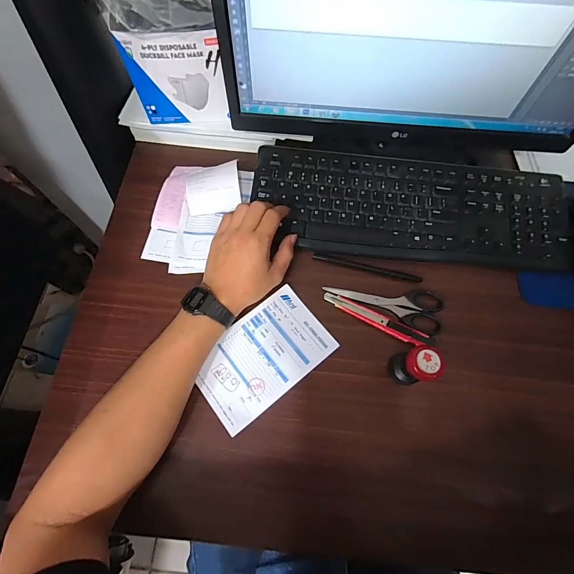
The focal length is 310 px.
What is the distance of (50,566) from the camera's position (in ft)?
0.756

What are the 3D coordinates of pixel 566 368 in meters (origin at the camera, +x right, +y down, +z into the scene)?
(0.344, 0.100, 0.384)

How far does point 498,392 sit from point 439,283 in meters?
0.148

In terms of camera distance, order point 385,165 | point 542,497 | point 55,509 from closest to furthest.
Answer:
1. point 55,509
2. point 542,497
3. point 385,165

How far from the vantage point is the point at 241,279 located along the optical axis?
36.4 cm

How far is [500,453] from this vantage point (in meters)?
0.356

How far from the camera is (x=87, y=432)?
289 mm

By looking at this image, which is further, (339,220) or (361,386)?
(339,220)

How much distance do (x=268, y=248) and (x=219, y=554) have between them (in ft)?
1.394

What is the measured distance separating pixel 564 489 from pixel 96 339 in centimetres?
56.5

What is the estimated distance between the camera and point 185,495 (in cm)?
33.0

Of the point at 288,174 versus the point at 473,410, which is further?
the point at 288,174

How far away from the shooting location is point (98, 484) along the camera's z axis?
0.893 ft

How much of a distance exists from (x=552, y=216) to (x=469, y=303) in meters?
0.170

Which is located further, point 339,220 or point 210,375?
point 339,220

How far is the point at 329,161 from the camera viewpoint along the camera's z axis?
453 millimetres

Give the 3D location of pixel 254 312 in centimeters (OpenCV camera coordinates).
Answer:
(-4.2, 3.3, 40.5)

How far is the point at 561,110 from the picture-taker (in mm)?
361

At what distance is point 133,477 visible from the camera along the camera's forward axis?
29.9cm

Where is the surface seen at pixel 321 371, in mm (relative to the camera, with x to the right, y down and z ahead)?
(41, 103, 379)

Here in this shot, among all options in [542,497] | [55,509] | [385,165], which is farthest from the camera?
[385,165]

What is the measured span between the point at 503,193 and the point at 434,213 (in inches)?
4.12

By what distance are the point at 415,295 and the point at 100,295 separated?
41.3 cm
